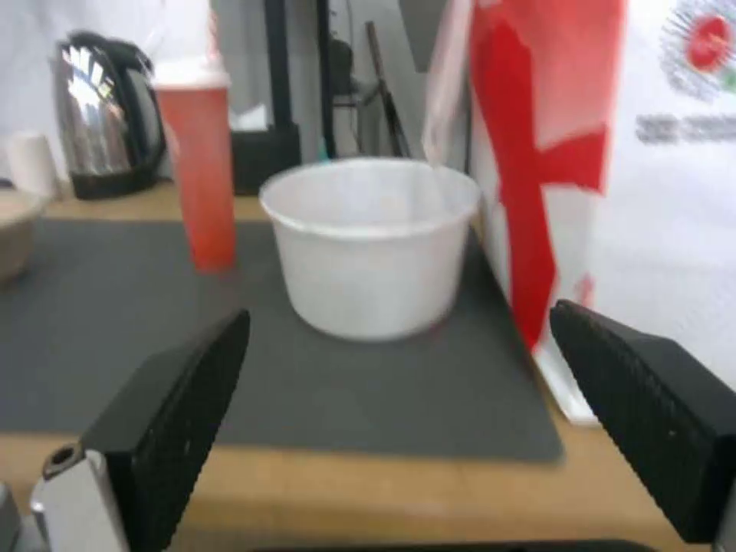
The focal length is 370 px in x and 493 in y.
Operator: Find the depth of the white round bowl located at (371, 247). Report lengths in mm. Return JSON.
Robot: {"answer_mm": 310}
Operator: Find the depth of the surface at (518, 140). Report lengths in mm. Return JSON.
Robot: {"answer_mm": 279}
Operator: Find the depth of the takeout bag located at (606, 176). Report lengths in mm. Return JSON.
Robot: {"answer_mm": 229}
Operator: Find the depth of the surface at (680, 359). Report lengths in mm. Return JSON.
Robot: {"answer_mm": 86}
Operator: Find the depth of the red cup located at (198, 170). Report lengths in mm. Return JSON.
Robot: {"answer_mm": 441}
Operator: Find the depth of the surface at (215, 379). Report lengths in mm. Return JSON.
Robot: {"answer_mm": 98}
